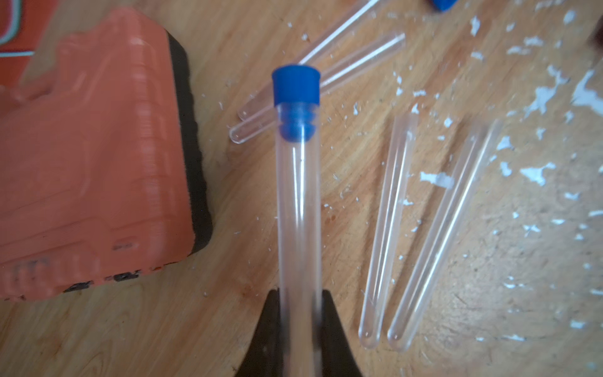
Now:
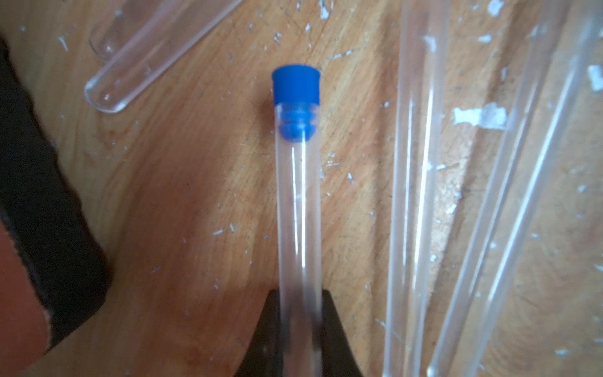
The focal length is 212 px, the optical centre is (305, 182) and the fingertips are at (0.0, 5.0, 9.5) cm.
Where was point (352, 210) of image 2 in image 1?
[355, 219]
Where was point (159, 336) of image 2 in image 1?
[230, 274]
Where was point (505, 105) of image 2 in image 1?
[450, 175]
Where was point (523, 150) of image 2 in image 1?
[458, 201]
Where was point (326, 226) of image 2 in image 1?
[339, 225]
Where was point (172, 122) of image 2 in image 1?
[265, 152]
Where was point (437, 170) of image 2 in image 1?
[407, 204]
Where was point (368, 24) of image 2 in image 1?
[378, 121]
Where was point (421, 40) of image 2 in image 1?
[404, 133]
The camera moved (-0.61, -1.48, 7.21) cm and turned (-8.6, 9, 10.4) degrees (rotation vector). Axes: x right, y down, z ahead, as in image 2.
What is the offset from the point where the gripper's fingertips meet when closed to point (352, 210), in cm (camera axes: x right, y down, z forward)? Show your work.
In image 1: (355, 219)
Lens distortion: small
Without the rotation = (355, 219) rotated by (8.6, -9, -10.4) degrees = (323, 180)
Disparity in y = 180 - 210 = -30 px
Pixels from centre = 180 - 182 = -2 px
Depth = (focal length · move down - pixels from centre · move ahead) / disparity = (212 · (-1.48) - (-2) · 7.21) / (-30) = (-313.76 - (-14.42)) / (-30) = -299.34 / (-30) = 10.0 cm
Right of the camera = (x - centre x) · depth / focal length = (352 - 305) · 10.0 / 212 = 2.2 cm
Down from the camera = (y - centre y) · depth / focal length = (210 - 182) · 10.0 / 212 = 1.3 cm
Offset = (right, down, depth) - fingertips = (2.2, 1.3, 10.0) - (0.0, 5.0, 9.5) = (2.2, -3.7, 0.5) cm
Between the fingers? no
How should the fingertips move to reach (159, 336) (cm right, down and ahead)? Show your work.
In image 1: (230, 274)
Lens distortion: small
Without the rotation = (230, 274) rotated by (8.6, -9, -10.4) degrees = (212, 258)
Disparity in y = 258 - 336 = -78 px
Pixels from centre = 258 - 182 = 76 px
Depth = (focal length · move down - pixels from centre · move ahead) / disparity = (212 · (-1.48) - 76 · 7.21) / (-78) = (-313.76 - 547.96) / (-78) = -861.72 / (-78) = 11.0 cm
Right of the camera ≈ -7.6 cm
Down from the camera ≈ 7.5 cm
Offset = (right, down, depth) - fingertips = (-7.6, 7.5, 11.0) - (0.0, 5.0, 9.5) = (-7.6, 2.5, 1.5) cm
Between the fingers? no
